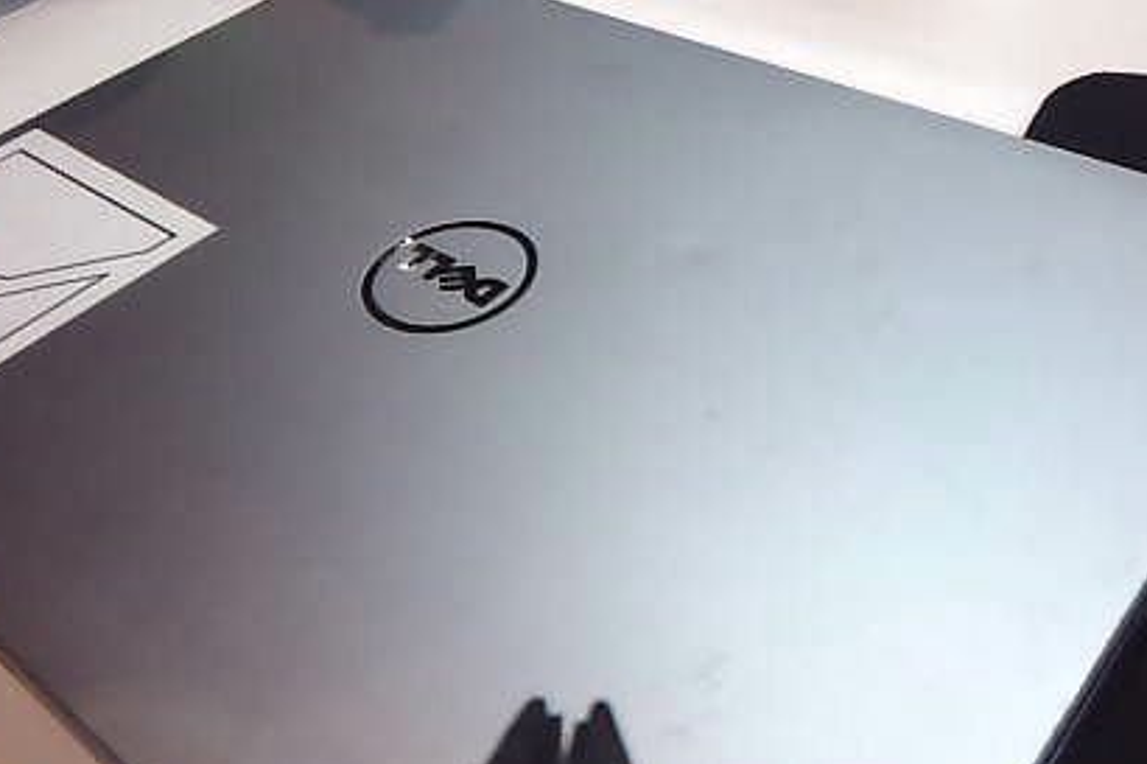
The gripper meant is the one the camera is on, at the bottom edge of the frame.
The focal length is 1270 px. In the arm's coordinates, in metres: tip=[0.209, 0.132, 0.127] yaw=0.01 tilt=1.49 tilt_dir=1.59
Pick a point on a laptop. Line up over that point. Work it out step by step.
Laptop: pixel (449, 348)
Going straight down, the gripper lands: below the image
Offset right in the image: about -0.051 m
Offset up in the image: about 0.148 m
Image right, in the arm's axes = (cos(yaw), sin(yaw)) = (cos(0.01), sin(0.01)) = (1.000, 0.010)
Image up, in the arm's axes = (-sin(yaw), cos(yaw)) = (-0.010, 1.000)
Move = offset right * image right + offset up * image up = -0.051 * (1.000, 0.010) + 0.148 * (-0.010, 1.000) = (-0.052, 0.147) m
New position = tip + move = (0.209, 0.132) + (-0.052, 0.147) = (0.157, 0.279) m
Distance to move = sqrt((-0.052)^2 + 0.147^2) = 0.156 m
Already lined up (within 0.02 m)? 0.156 >= 0.02, so no
